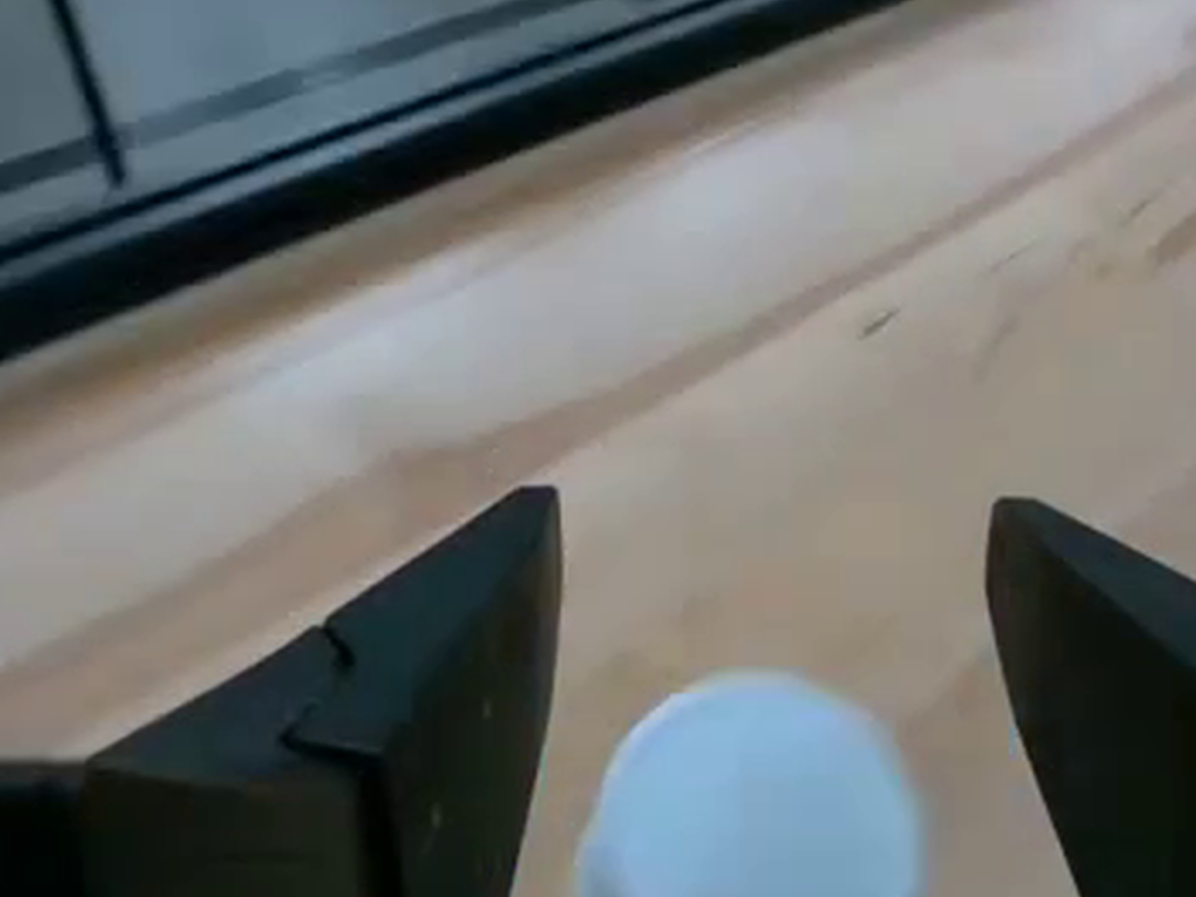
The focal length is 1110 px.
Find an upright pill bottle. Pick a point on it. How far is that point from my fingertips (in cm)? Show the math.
Where the fingertips would meet: at (792, 555), depth ≈ 11.0 cm
Upright pill bottle: at (752, 813), depth ≈ 12.4 cm
Ahead = object depth - fingertip depth = 12.4 - 11.0 = 1.4 cm
Right of the fingertips ≈ -0.3 cm
Down from the fingertips ≈ 3.2 cm
Distance = sqrt(ahead^2 + right^2 + down^2) = sqrt(1.4^2 + (-0.3)^2 + 3.2^2) = 3.5 cm
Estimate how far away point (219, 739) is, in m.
0.060
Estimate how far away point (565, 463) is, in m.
0.243
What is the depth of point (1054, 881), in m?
0.189
